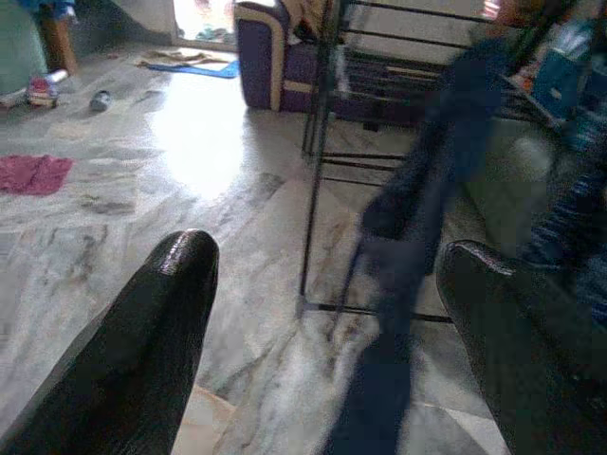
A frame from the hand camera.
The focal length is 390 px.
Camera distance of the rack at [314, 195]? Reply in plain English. In camera coordinates, the rack at [314, 195] has a depth of 86.9cm.
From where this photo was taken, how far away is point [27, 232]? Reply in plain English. The distance between the lens and point [27, 232] is 104.9cm.
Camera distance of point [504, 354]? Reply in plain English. The image puts point [504, 354] at a depth of 7.3cm.
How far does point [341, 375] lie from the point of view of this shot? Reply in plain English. From where the picture was taken, point [341, 375] is about 85.0cm away.
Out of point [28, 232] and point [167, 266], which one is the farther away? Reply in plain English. Out of point [28, 232] and point [167, 266], the one further from the camera is point [28, 232].
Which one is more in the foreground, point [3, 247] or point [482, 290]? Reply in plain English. From the camera's viewpoint, the closer of point [3, 247] and point [482, 290] is point [482, 290].
